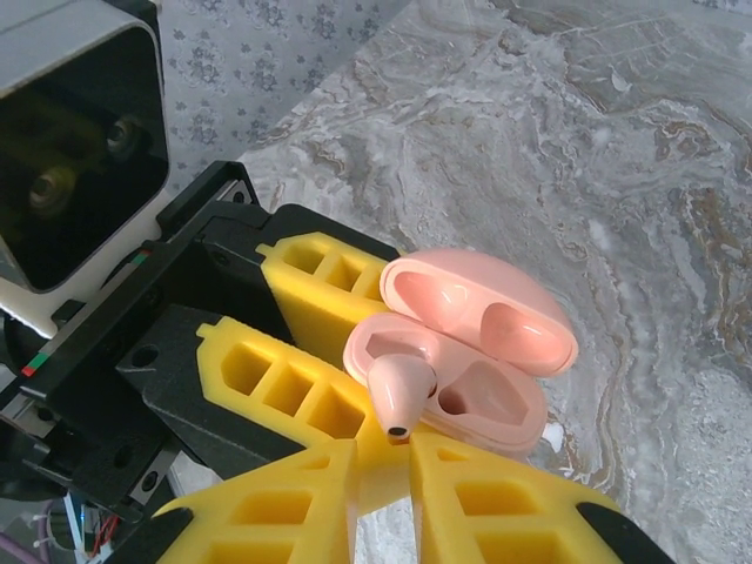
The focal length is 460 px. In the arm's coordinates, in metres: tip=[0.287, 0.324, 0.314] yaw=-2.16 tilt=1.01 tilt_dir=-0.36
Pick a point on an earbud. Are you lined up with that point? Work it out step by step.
Earbud: pixel (400, 394)
Going straight down, the gripper lands at: (387, 458)
Error right in the image: about 0.007 m
Error up in the image: about 0.009 m
Image right, in the arm's axes = (cos(yaw), sin(yaw)) = (cos(-2.16), sin(-2.16)) = (-0.556, -0.831)
Image up, in the arm's axes = (-sin(yaw), cos(yaw)) = (0.831, -0.556)
Move = error right * image right + error up * image up = 0.007 * (-0.556, -0.831) + 0.009 * (0.831, -0.556) = (0.004, -0.011) m
New position = tip + move = (0.287, 0.324) + (0.004, -0.011) = (0.291, 0.313) m
Length of the move = sqrt(0.004^2 + (-0.011)^2) = 0.012 m
Lined up (within 0.02 m)? 0.012 < 0.02, so yes
